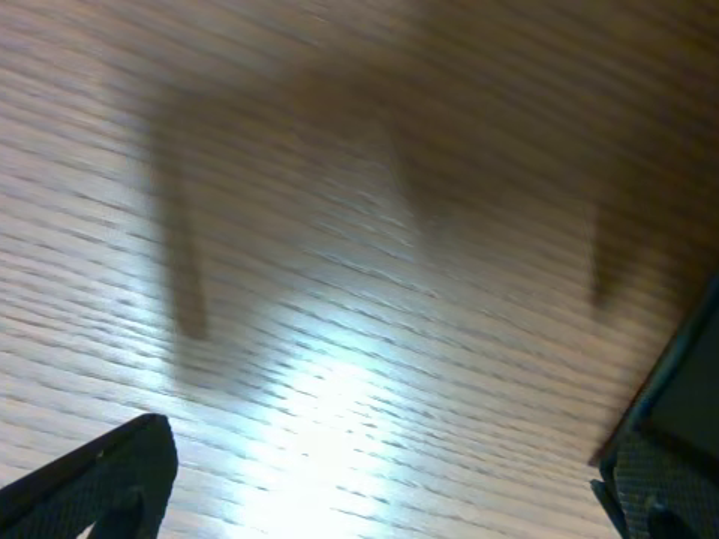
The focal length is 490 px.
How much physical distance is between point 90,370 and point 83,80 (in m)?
0.064

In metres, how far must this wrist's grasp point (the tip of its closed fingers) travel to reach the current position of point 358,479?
0.041

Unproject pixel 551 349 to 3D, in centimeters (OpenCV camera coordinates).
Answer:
(4.8, 2.0, 11.7)

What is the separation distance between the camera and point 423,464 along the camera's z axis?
12.8 centimetres

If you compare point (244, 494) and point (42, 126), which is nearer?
point (42, 126)

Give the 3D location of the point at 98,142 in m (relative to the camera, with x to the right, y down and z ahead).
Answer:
(-0.051, -0.025, 0.099)

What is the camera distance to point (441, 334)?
11.5cm

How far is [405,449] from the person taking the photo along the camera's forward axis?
0.126 meters

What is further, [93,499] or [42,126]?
[42,126]

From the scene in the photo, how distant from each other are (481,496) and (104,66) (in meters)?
0.136

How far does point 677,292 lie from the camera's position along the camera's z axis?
113 millimetres

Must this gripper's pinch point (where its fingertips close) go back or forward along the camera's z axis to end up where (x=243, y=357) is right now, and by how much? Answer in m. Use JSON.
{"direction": "forward", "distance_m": 0.021}

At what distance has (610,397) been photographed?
122mm

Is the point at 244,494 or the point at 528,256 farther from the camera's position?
the point at 244,494

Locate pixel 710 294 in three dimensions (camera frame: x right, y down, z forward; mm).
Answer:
(86, 6, 112)

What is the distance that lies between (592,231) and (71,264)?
0.376ft

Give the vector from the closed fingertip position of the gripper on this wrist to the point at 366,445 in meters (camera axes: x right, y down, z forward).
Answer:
(-0.004, 0.012, 0.031)

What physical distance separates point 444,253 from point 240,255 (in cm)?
4.5

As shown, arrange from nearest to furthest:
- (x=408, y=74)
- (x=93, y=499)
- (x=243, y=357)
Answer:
(x=93, y=499) < (x=408, y=74) < (x=243, y=357)

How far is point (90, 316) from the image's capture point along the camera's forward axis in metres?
0.112

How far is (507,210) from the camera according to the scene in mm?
105

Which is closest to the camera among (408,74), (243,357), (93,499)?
(93,499)

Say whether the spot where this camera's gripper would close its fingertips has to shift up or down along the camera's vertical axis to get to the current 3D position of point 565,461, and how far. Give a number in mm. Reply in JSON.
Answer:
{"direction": "down", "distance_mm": 19}

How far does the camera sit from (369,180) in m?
0.103

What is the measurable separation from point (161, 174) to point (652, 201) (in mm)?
106

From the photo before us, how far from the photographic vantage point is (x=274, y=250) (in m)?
0.107

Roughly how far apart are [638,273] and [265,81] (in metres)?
0.093
